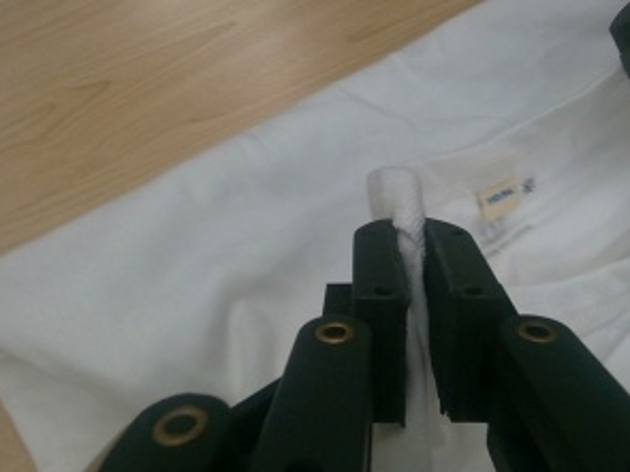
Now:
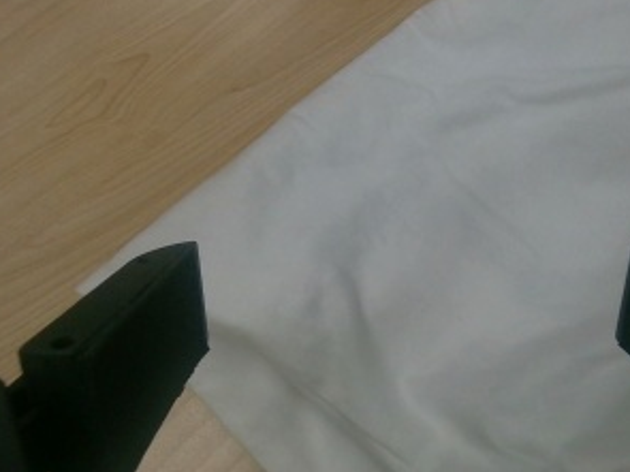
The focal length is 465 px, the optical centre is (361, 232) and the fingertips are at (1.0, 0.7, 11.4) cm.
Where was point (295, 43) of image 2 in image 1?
[270, 75]
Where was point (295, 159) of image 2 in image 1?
[235, 178]
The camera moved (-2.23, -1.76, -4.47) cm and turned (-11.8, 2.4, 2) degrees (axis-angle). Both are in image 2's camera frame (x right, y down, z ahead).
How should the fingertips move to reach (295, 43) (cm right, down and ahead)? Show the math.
Match in image 1: (270, 75)
Lens distortion: small
With the camera's turn undone = (270, 75) rotated by (11.8, -2.4, -2) degrees = (232, -40)
Parallax in y = -40 - 43 = -83 px
Pixels from centre = -40 - 232 = -272 px
Depth = (focal length × move down - pixels from centre × move ahead) / parallax = (465 × (-1.76) - (-272) × (-4.47)) / (-83) = (-818.4 - 1215.84) / (-83) = -2034.24 / (-83) = 24.5 cm
Right of the camera = (x - centre x) × depth / focal length = (295 - 361) × 24.5 / 465 = -3.5 cm
Down from the camera = (y - centre y) × depth / focal length = (43 - 232) × 24.5 / 465 = -10.0 cm
From the fingertips = (right, down, depth) - fingertips = (-3.5, -10.0, 24.5) - (1.0, 0.7, 11.4) = (-4.5, -10.7, 13.1) cm
Between the fingers? no
